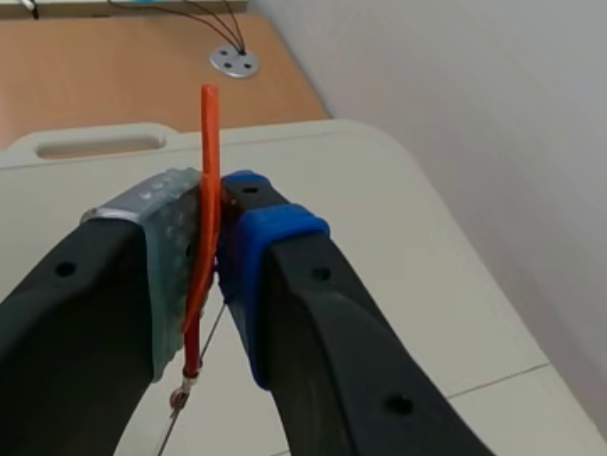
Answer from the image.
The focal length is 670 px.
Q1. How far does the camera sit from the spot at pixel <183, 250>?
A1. Roughly 11.8 cm.

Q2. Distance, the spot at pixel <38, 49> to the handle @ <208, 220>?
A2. Roughly 85.0 cm.

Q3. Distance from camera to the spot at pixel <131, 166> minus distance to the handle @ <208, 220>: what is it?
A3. Roughly 38.0 cm.

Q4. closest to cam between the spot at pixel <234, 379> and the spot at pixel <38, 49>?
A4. The spot at pixel <234, 379>.

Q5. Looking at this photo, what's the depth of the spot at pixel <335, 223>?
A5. Roughly 53.0 cm.

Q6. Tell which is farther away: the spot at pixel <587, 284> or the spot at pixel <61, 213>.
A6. The spot at pixel <587, 284>.

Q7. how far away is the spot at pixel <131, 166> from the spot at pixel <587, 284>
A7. Roughly 43.9 cm.

